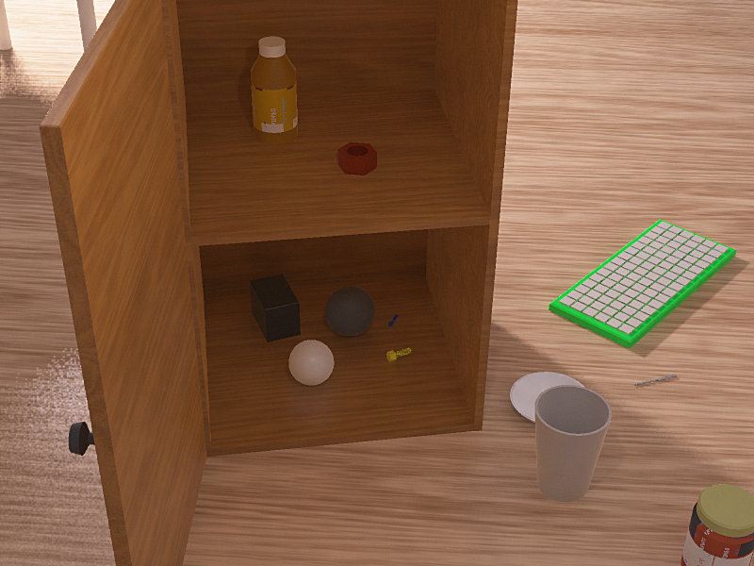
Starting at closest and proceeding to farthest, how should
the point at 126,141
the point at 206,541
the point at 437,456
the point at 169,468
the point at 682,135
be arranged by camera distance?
the point at 126,141 → the point at 169,468 → the point at 206,541 → the point at 437,456 → the point at 682,135

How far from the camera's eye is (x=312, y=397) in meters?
1.43

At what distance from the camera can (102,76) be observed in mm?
846

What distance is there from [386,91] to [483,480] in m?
0.51

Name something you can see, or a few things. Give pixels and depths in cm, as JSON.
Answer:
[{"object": "ball", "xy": [311, 362], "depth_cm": 141.7}]

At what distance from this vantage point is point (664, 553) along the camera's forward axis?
1246mm

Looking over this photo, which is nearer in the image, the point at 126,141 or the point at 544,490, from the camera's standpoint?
the point at 126,141

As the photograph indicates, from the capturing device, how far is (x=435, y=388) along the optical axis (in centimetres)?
145.1

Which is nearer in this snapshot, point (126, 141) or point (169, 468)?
point (126, 141)

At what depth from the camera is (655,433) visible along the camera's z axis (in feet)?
4.60

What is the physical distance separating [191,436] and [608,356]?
0.58 m

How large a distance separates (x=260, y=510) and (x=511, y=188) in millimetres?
802

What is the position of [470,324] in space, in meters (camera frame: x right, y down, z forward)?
(0.111, 0.050, 1.369)

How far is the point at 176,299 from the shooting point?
114.8 centimetres

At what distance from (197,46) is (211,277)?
1.118 feet

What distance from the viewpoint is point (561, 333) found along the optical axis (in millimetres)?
1564

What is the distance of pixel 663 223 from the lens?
1.77 meters

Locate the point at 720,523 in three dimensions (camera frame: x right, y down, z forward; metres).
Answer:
(0.342, 0.239, 1.147)
